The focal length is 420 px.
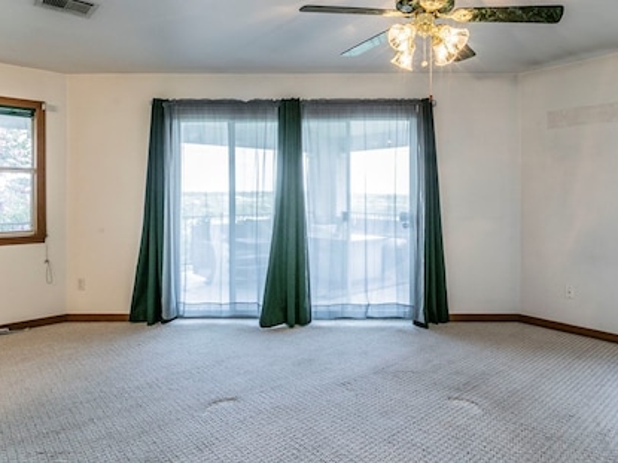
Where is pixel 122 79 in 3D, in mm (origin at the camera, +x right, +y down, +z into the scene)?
(-1859, -1559, 4357)

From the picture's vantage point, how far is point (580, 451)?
6.69ft

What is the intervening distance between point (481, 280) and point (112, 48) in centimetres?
397

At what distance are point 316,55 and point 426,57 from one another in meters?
0.95

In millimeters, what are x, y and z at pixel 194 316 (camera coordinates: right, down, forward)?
(-1117, 833, 4436)

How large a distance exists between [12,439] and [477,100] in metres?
4.32

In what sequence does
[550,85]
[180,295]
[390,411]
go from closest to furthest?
1. [390,411]
2. [550,85]
3. [180,295]

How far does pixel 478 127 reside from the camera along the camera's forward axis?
13.1ft

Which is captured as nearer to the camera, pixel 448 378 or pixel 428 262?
pixel 448 378

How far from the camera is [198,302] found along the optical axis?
4.42 meters

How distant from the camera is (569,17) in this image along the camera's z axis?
2547 millimetres

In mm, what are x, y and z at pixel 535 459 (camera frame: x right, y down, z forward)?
(1111, 1102, 2010)

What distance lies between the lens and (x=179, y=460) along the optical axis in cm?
221

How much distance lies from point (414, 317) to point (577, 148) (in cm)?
221

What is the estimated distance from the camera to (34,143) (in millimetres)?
4337

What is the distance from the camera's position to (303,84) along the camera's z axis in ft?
13.6

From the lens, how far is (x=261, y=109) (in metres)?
4.13

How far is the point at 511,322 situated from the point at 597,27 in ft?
9.05

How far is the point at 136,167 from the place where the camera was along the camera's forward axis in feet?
14.6

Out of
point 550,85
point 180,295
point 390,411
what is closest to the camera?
point 390,411

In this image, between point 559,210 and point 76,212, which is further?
point 76,212

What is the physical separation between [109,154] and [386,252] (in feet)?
9.81

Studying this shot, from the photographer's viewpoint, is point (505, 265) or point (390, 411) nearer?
point (390, 411)
